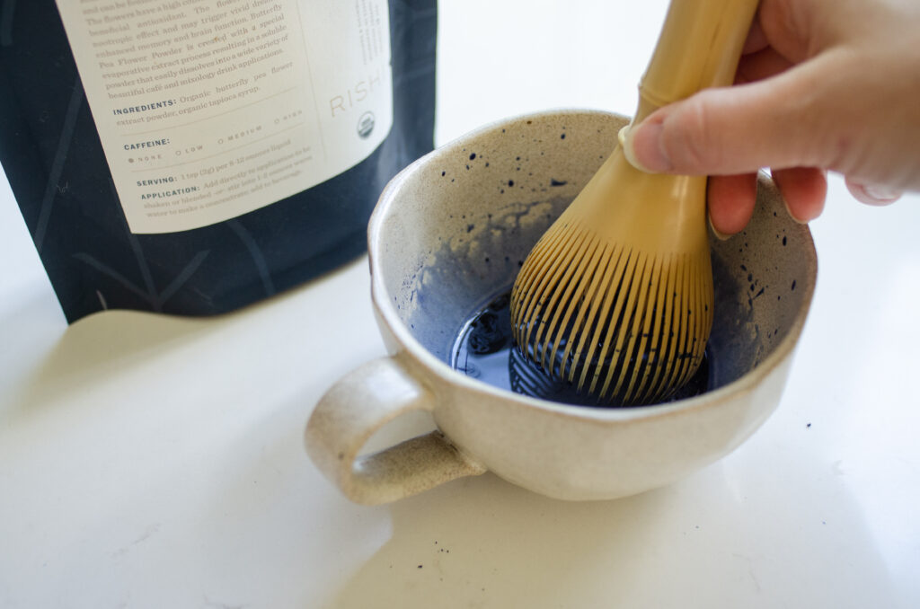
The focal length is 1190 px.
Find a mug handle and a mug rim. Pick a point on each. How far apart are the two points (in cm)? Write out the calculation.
Mug handle: pixel (368, 417), depth ≈ 28.3 cm
Mug rim: pixel (536, 402), depth ≈ 27.8 cm
Offset across the image ≈ 4.0 cm
Depth offset = 28.3 - 27.8 = 0.5 cm
Straight-line distance = sqrt(offset across the image^2 + depth offset^2) = sqrt(4.0^2 + 0.5^2) = 4.0 cm
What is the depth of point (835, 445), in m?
0.35
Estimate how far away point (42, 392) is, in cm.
38.1
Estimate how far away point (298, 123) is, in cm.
37.5
